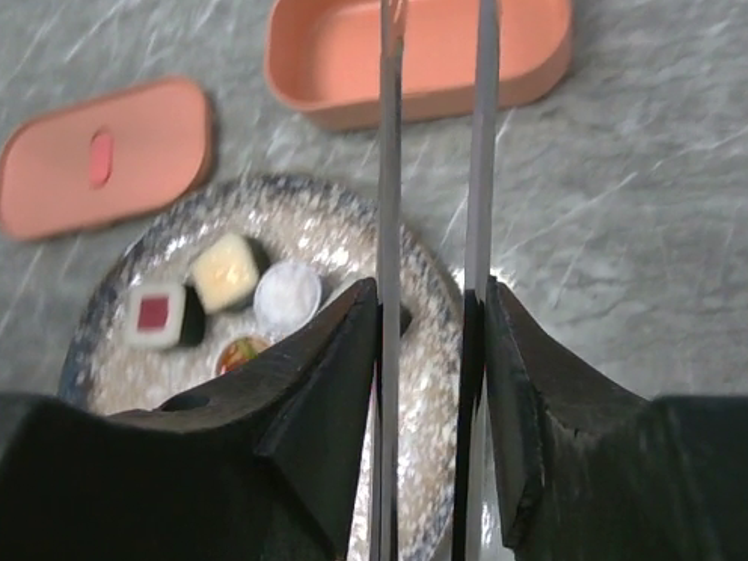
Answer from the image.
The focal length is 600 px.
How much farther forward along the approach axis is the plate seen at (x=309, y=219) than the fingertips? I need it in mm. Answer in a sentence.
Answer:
Ignoring sideways offset, the plate seen at (x=309, y=219) is ahead of the fingertips along the gripper's pointing direction by 157 millimeters.
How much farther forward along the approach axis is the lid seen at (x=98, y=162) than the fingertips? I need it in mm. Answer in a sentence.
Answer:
Ignoring sideways offset, the lid seen at (x=98, y=162) is ahead of the fingertips along the gripper's pointing direction by 229 millimeters.
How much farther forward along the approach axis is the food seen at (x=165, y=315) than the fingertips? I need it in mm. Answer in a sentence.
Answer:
Ignoring sideways offset, the food seen at (x=165, y=315) is ahead of the fingertips along the gripper's pointing direction by 102 millimeters.
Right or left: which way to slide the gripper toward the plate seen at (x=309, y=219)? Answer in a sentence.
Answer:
In this image, the plate seen at (x=309, y=219) sits on the gripper's left.
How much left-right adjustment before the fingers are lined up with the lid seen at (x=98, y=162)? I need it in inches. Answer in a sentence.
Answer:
The lateral shift required before the jaws line up with the lid seen at (x=98, y=162) is 10.1 inches to the left.
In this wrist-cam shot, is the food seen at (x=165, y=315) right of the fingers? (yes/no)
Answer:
no
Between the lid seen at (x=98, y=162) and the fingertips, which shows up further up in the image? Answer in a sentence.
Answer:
In the image, the lid seen at (x=98, y=162) appears further up.
